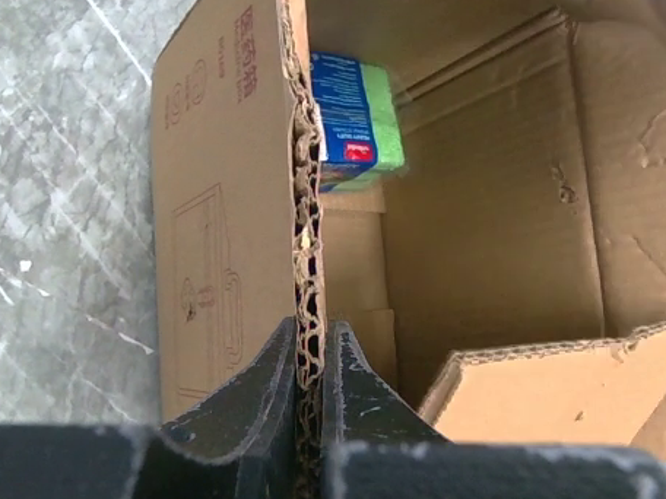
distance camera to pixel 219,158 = 21.1 cm
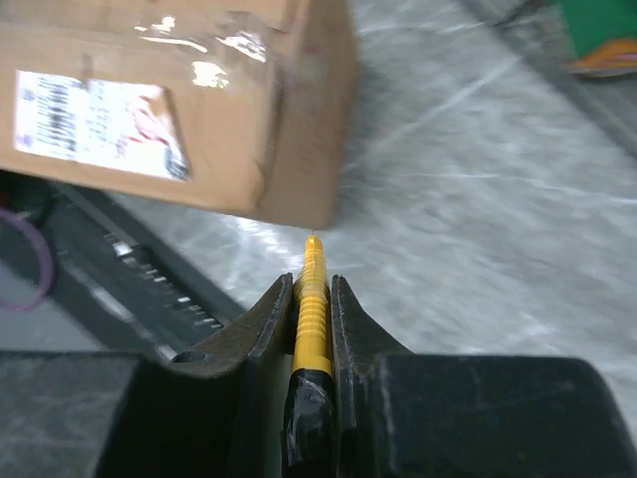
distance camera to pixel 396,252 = 39.5 cm
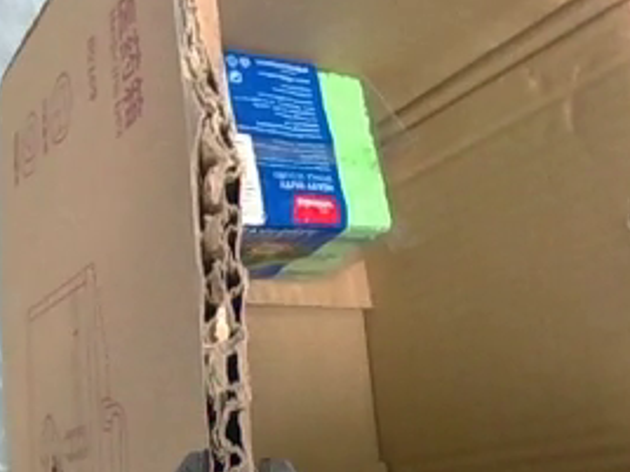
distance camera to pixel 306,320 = 42.1 cm
